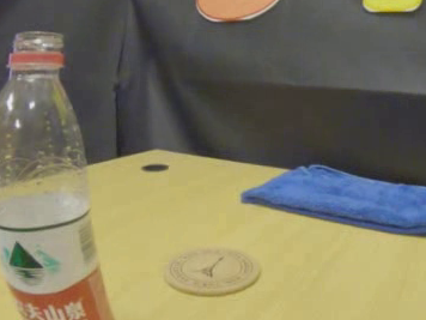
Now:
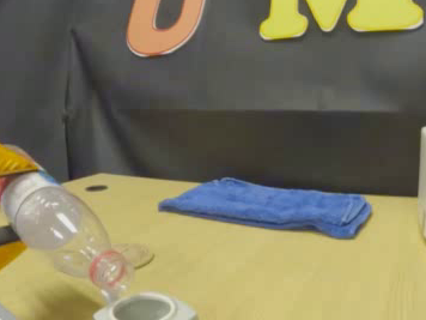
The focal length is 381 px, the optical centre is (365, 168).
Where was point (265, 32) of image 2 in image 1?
[369, 4]
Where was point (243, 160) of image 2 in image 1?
[335, 146]
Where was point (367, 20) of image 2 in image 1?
out of view
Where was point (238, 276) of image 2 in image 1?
[386, 300]
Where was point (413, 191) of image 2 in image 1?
out of view
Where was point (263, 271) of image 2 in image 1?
[415, 292]
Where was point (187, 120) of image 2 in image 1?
[268, 96]
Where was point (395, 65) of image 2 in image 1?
out of view
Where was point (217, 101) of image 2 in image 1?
[308, 77]
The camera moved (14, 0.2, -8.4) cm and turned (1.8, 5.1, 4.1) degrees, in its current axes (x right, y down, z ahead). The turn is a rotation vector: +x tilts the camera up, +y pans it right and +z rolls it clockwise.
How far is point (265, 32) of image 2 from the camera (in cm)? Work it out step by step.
Same point in image 1: (369, 4)
Lens distortion: too large to triangulate
Estimated depth ≈ 74.4 cm
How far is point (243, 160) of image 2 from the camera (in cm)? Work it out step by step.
Same point in image 1: (335, 146)
Lens distortion: too large to triangulate
Estimated depth ≈ 78.8 cm
